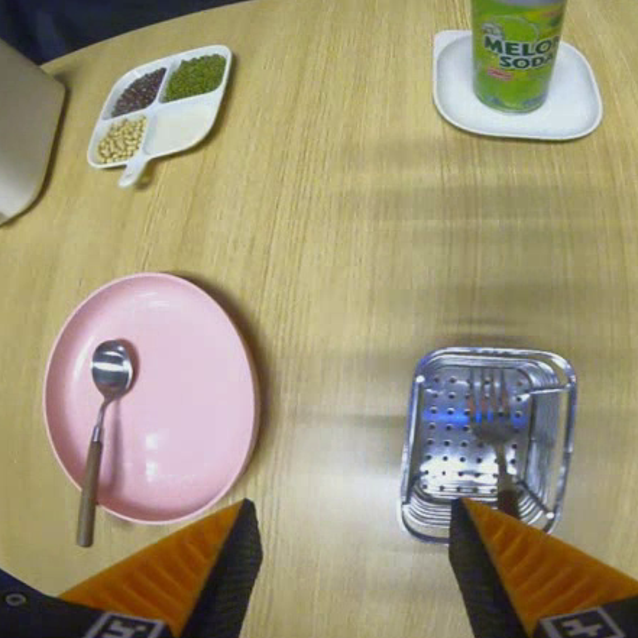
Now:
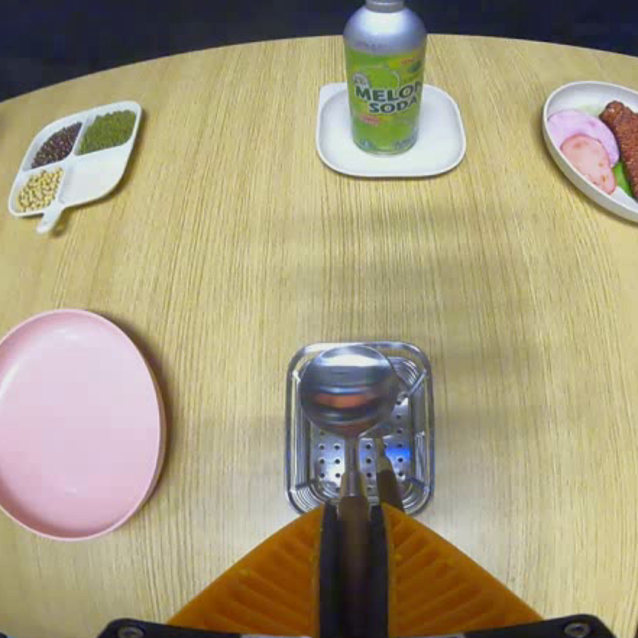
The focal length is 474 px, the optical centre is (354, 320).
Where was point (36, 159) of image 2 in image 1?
[117, 108]
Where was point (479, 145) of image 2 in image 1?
[615, 110]
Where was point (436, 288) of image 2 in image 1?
[568, 268]
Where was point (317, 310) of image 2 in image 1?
[434, 283]
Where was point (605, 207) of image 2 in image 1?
out of view
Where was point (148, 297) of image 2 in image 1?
[243, 258]
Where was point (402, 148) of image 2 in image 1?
[531, 106]
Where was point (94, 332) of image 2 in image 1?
[182, 298]
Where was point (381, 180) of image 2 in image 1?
[508, 140]
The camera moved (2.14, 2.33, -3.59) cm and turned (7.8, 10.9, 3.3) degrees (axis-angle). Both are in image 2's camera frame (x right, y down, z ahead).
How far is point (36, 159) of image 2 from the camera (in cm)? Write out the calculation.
In image 1: (117, 108)
Lens distortion: too large to triangulate
Depth by eye: about 43.0 cm
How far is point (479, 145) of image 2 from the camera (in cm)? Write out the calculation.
In image 1: (615, 110)
Lens distortion: too large to triangulate
Depth by eye: about 40.2 cm
